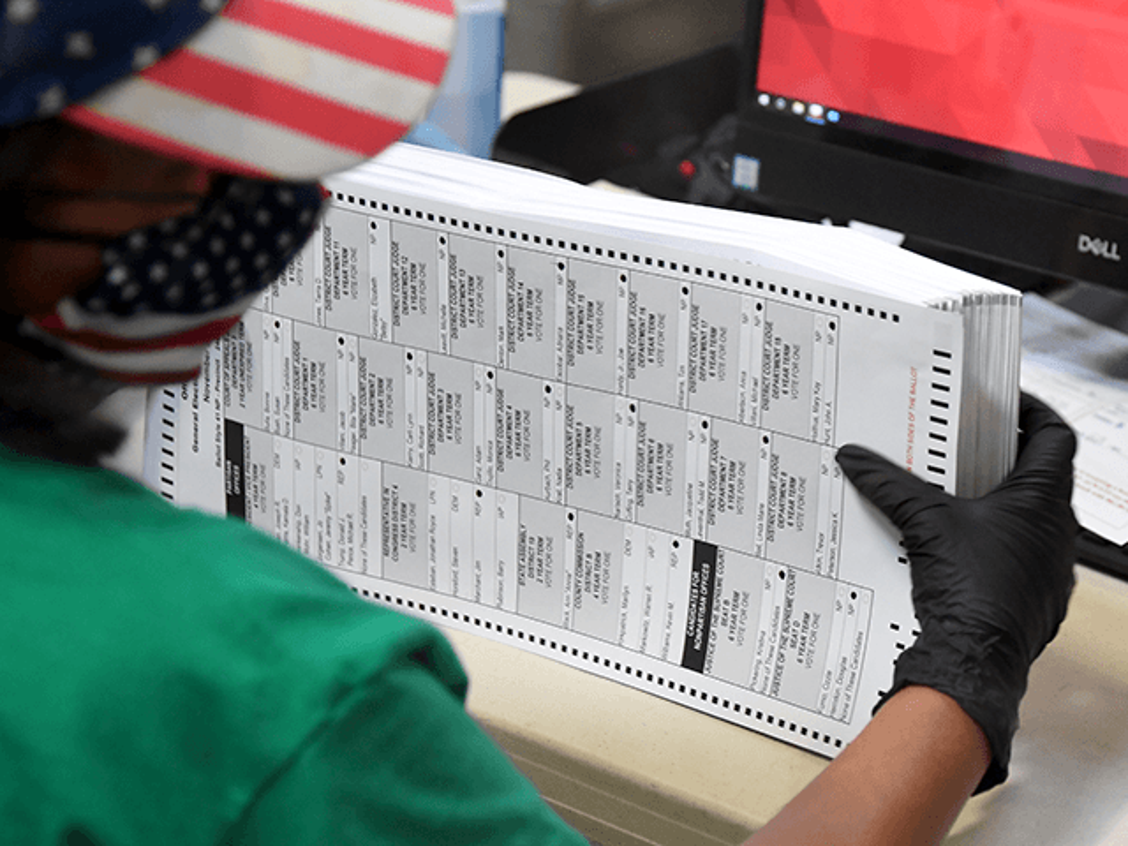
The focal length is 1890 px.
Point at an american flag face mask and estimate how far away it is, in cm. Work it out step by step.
Position in the image: (177, 282)
Edge pixels: (57, 349), (321, 194)
Span in the image = sqrt((321 - 57)**2 + (349 - 194)**2) = 306 px
Real span ~ 10.2 cm
Depth = focal length * real span / span in the image = 1890 * 10.2 / 306 = 63.0 cm
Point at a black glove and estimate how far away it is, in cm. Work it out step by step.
Position in the image: (982, 575)
Edge pixels: (979, 790), (1024, 395)
Span in the image = sqrt((1024 - 979)**2 + (790 - 395)**2) = 398 px
Real span ~ 17.8 cm
Depth = focal length * real span / span in the image = 1890 * 17.8 / 398 = 84.5 cm
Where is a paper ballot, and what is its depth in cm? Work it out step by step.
Position in the image: (605, 429)
Edge pixels: (161, 393), (986, 485)
Span in the image = sqrt((986 - 161)**2 + (485 - 393)**2) = 830 px
Real span ~ 40.7 cm
Depth = focal length * real span / span in the image = 1890 * 40.7 / 830 = 92.7 cm
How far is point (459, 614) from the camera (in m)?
0.987
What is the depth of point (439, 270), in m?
0.947
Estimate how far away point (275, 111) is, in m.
0.601
